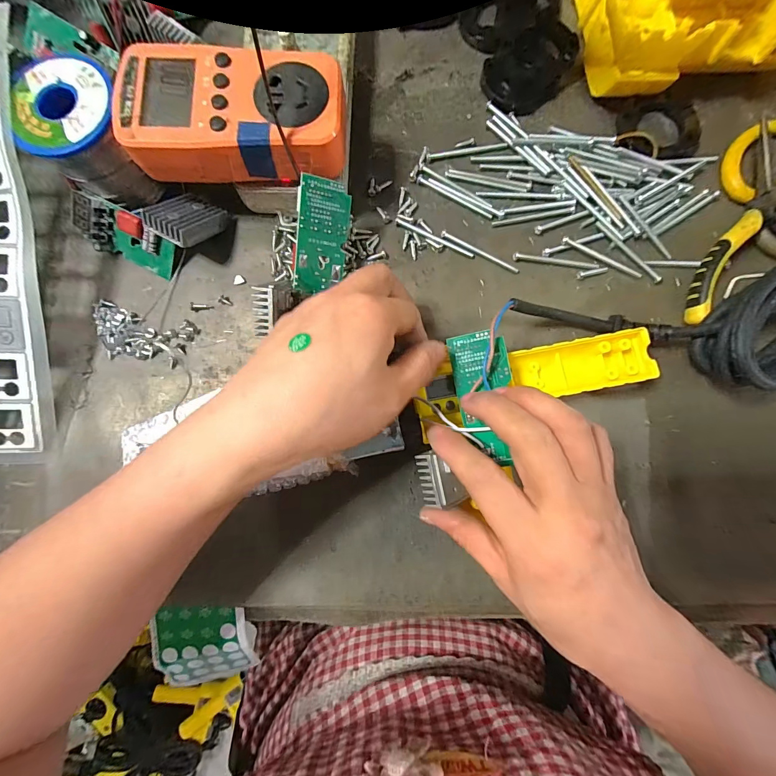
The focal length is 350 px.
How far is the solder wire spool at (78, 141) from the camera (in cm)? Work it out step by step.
Edge pixels: (57, 55), (131, 210)
True size ~ 11.3 cm
Size in the image = sqrt((131 - 57)**2 + (210 - 55)**2) = 172 px
Depth = focal length * true size / size in the image = 350 * 11.3 / 172 = 23.0 cm
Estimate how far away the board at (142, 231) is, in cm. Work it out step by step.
Edge pixels: (70, 183), (206, 242)
True size ~ 10.2 cm
Size in the image = sqrt((206 - 70)**2 + (242 - 183)**2) = 148 px
Depth = focal length * true size / size in the image = 350 * 10.2 / 148 = 24.1 cm
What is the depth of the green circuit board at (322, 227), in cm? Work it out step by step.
Edge pixels: (316, 175), (308, 295)
True size ~ 7.8 cm
Size in the image = sqrt((316 - 308)**2 + (295 - 175)**2) = 120 px
Depth = focal length * true size / size in the image = 350 * 7.8 / 120 = 22.8 cm
